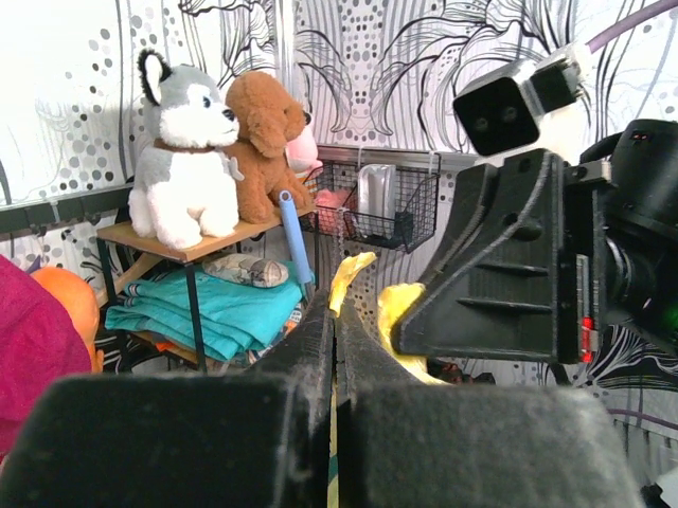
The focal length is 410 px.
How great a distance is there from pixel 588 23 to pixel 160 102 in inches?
24.00

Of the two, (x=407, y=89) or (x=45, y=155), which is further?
(x=407, y=89)

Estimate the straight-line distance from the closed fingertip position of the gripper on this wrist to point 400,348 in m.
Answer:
0.042

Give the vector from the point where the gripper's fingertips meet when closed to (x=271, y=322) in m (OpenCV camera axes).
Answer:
(-0.098, 0.076, 0.458)

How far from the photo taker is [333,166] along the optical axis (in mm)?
916

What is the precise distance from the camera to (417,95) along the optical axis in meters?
0.773

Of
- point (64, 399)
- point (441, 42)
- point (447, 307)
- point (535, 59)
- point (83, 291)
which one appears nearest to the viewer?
point (64, 399)

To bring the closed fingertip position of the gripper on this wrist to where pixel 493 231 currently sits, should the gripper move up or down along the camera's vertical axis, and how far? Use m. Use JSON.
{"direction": "up", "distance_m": 0.030}

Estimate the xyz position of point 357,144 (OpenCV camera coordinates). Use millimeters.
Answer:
(39, -248, 882)

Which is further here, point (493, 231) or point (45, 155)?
point (45, 155)

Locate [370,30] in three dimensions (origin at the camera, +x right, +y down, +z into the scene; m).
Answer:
(0.059, -0.440, 0.782)

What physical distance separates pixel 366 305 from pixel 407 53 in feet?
1.825

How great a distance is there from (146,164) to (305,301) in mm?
320

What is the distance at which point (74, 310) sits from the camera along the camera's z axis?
0.528m

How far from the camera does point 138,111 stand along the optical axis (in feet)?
2.187

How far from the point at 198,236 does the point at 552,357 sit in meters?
0.462

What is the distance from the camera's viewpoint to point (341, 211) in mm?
746

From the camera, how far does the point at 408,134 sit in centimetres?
80.9

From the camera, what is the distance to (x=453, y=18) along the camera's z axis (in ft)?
2.279

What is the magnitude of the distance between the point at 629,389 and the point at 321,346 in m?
0.842

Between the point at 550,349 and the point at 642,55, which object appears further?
the point at 642,55

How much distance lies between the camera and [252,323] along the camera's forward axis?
586mm

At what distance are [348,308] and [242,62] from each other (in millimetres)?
828

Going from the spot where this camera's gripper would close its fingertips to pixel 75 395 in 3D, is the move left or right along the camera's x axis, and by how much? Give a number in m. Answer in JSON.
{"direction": "left", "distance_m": 0.020}

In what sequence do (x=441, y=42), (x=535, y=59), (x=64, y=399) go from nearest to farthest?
(x=64, y=399) < (x=535, y=59) < (x=441, y=42)

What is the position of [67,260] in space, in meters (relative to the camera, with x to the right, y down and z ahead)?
(-0.405, 0.001, 0.608)

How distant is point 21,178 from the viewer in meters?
0.553
